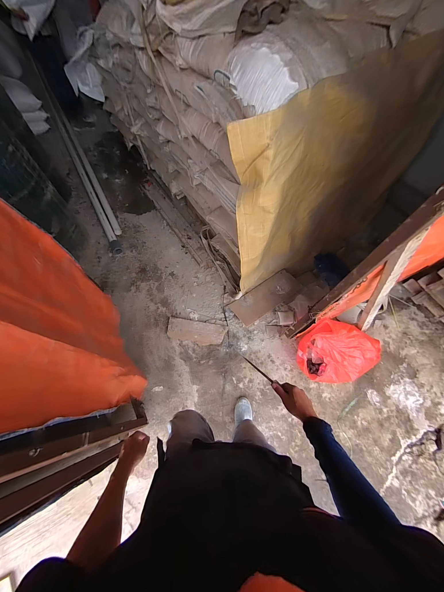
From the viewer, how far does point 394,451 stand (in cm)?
117.7

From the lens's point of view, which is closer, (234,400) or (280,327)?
(234,400)

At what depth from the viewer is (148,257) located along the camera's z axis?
177.5 cm

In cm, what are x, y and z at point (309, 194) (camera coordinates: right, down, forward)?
(43.4, -50.7, 104.2)

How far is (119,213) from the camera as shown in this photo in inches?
77.85

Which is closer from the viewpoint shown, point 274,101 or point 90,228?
point 274,101

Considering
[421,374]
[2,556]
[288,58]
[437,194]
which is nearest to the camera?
[437,194]

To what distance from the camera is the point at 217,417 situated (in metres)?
1.26

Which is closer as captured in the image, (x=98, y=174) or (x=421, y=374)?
(x=421, y=374)

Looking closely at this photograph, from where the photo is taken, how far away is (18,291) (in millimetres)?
669

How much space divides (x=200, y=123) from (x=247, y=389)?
1487 mm

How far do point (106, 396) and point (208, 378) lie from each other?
676mm

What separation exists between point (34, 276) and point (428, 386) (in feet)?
7.15

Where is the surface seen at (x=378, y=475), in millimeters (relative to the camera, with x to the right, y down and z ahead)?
(841, 968, 1127)

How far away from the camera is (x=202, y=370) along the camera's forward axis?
54.66 inches

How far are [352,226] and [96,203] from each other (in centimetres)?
222.4

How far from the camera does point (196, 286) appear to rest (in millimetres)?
1662

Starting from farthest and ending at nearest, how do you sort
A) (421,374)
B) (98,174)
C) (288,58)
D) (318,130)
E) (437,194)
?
(98,174) → (421,374) → (318,130) → (288,58) → (437,194)

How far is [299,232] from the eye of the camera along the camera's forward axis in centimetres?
129.0

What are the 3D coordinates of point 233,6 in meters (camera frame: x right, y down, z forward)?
(0.039, -0.969, 0.699)

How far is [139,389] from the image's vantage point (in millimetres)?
1134

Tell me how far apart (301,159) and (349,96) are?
23.4 centimetres

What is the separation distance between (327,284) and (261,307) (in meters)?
0.53
